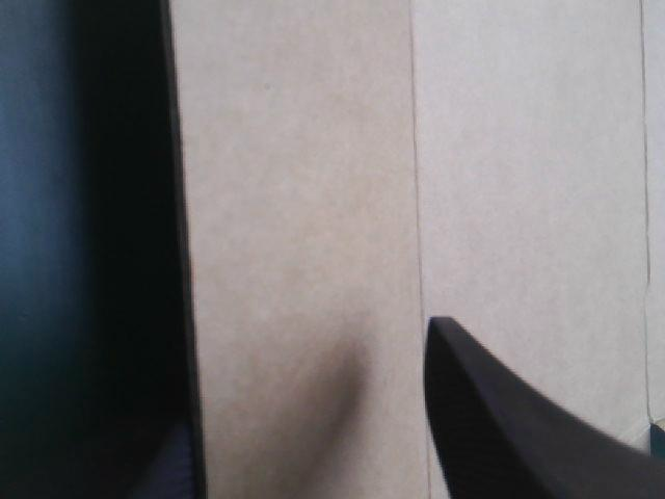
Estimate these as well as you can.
> Estimate the distance between the fingertips and the brown box at (301, 208).
A: 5.5cm
B: 2.6cm
C: 3.8cm
C: 3.8cm
